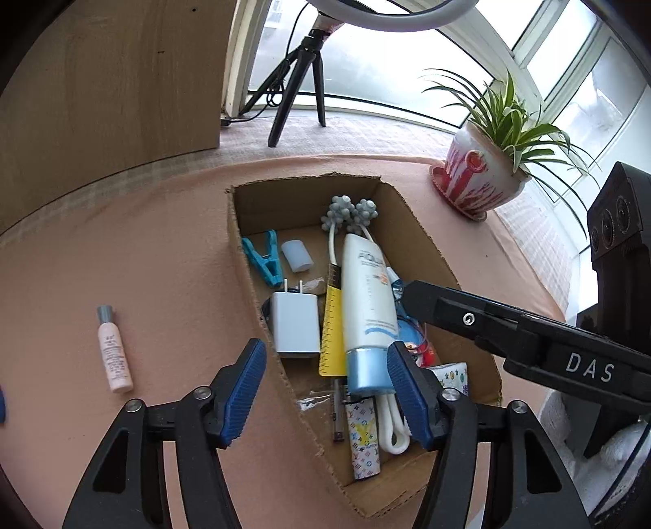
**Question:** If the wrist camera rolled 180 degrees about its lens axis, on which side of the charger would the small bottle seen at (121, 366) appear, right or left?
**Answer:** Right.

**Question:** Is the small bottle seen at (121, 366)'s center x pixel coordinate less than the charger's?
**Answer:** Yes.

